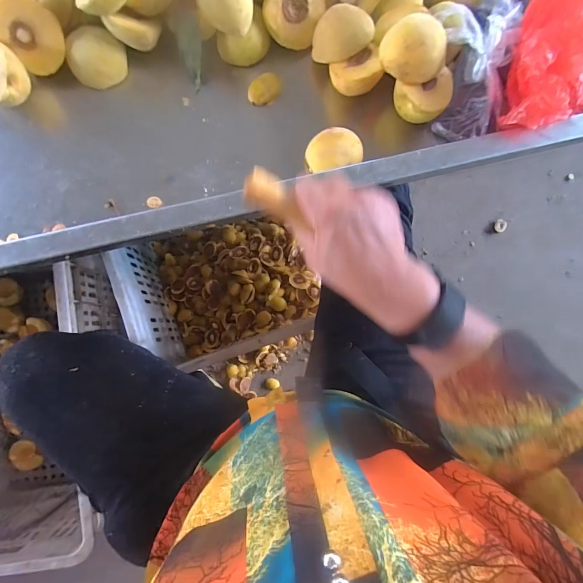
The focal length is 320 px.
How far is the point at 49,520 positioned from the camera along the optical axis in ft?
1.718

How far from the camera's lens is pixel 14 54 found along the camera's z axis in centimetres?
36.5

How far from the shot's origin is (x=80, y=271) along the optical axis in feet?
1.750

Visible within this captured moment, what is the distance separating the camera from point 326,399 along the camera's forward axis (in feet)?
1.137

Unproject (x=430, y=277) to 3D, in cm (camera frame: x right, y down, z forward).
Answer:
(10.5, -0.9, 24.5)

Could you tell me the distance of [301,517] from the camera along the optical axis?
194 millimetres

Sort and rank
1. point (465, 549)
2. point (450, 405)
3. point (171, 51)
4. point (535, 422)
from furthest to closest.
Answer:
point (171, 51) → point (450, 405) → point (535, 422) → point (465, 549)

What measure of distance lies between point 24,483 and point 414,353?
912mm

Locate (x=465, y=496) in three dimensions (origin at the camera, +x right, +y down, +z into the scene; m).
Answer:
(0.127, 0.151, 0.220)

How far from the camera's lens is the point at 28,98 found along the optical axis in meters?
0.391

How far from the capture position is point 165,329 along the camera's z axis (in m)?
0.588

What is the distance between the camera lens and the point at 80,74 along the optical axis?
1.280 feet

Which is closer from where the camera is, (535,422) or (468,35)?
(535,422)

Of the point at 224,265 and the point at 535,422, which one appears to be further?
the point at 224,265

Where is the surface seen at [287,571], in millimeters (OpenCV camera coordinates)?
(-2, 158, 165)

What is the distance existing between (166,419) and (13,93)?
396mm

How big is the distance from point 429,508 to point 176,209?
1.098ft

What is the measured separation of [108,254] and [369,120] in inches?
16.60

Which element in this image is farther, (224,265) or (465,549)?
(224,265)

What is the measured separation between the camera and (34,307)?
0.736 m

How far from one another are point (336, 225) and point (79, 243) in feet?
0.862

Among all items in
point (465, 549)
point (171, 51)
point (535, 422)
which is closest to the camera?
point (465, 549)

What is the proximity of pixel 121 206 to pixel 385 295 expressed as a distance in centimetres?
32.2
